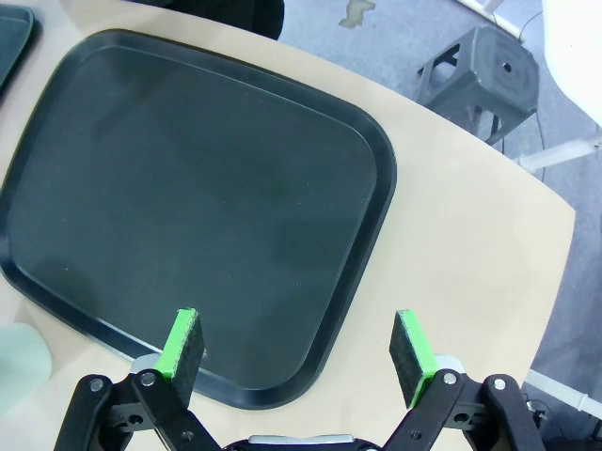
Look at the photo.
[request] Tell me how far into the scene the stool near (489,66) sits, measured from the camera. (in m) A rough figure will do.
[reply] 0.77 meters
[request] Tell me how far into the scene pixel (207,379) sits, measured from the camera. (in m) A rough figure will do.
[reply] 0.26 meters
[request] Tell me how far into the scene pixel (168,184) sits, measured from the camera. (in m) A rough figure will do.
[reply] 0.26 meters
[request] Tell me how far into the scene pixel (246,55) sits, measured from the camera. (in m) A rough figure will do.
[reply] 0.27 meters
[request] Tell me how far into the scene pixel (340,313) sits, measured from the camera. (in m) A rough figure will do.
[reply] 0.26 meters
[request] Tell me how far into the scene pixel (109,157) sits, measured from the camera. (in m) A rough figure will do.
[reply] 0.26 meters
